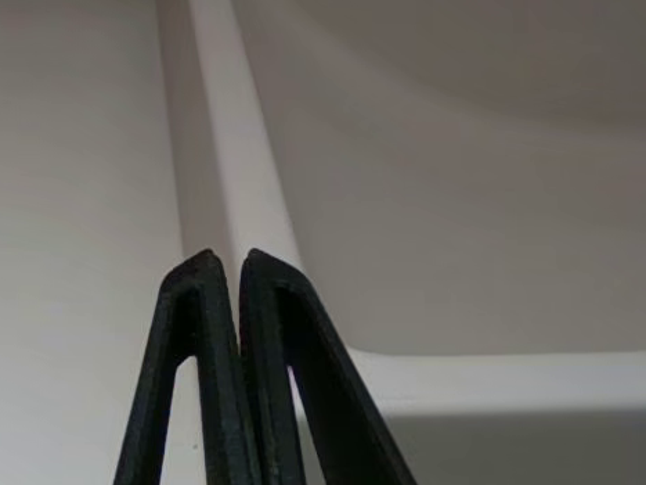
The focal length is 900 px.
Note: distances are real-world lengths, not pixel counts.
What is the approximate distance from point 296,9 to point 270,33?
22mm

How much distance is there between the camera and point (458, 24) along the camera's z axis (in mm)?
488

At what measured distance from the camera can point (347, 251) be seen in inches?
15.06

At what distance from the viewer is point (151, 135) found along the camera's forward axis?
0.366 metres

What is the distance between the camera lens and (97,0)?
1.516 ft

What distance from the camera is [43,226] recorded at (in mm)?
310

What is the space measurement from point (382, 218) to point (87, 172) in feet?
0.449

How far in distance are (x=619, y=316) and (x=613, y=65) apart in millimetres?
169

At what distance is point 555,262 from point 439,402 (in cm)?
27.1

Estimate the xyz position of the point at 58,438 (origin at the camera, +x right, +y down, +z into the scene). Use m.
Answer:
(-0.073, 0.054, 0.236)

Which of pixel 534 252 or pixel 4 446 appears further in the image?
pixel 534 252

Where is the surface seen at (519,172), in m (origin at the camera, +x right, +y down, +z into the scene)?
(0.095, -0.034, 0.478)

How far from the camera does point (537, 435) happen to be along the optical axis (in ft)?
0.566

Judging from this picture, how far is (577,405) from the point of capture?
170mm

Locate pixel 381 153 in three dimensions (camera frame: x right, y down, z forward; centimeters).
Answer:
(2.5, -4.2, 45.0)

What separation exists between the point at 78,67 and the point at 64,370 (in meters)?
0.193

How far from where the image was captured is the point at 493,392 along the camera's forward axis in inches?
6.56

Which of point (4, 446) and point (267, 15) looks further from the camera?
point (267, 15)

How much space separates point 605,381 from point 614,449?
15mm

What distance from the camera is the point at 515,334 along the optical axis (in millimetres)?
370
